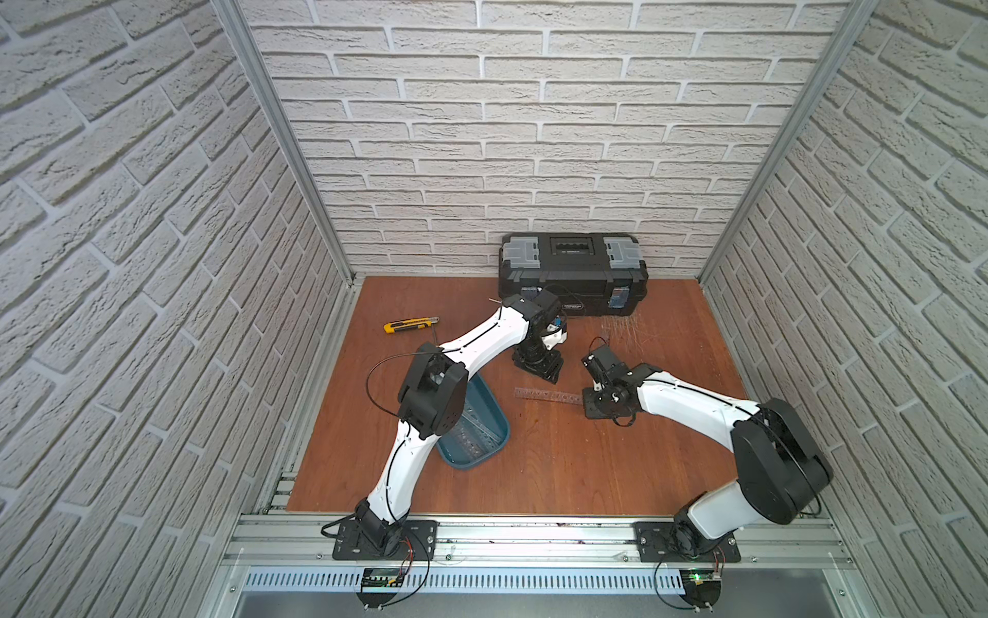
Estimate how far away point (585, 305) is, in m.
1.074
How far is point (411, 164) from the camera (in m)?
0.971
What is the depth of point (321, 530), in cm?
73.4
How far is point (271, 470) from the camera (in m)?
0.886
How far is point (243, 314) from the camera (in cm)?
77.2
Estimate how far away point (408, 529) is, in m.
0.766
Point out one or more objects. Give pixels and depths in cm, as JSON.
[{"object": "black plastic toolbox", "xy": [567, 273], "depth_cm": 99.5}, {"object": "aluminium front rail", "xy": [464, 545], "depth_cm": 76.5}]
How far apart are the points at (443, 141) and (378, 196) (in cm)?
25.8
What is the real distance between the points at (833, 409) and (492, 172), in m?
0.940
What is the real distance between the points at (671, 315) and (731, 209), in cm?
34.4
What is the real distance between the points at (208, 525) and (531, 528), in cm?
61.8
